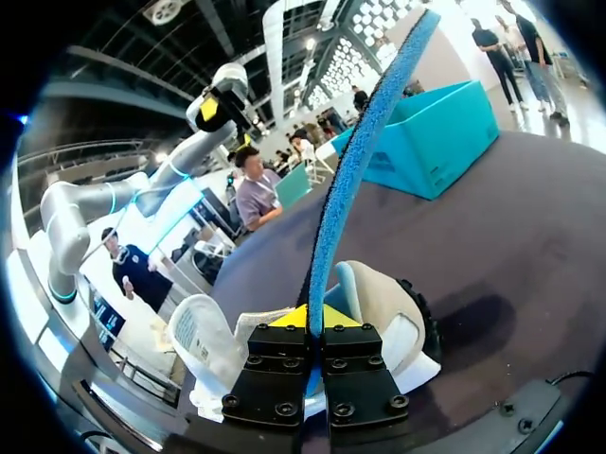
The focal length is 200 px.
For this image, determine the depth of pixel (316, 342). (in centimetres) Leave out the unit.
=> 8.7
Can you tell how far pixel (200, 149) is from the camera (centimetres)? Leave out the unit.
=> 49.8
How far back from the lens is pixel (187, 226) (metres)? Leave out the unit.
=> 3.523
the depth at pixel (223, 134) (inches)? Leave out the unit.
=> 19.5
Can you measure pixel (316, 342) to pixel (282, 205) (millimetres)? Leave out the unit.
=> 1297
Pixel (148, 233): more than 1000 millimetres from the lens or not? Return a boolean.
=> true
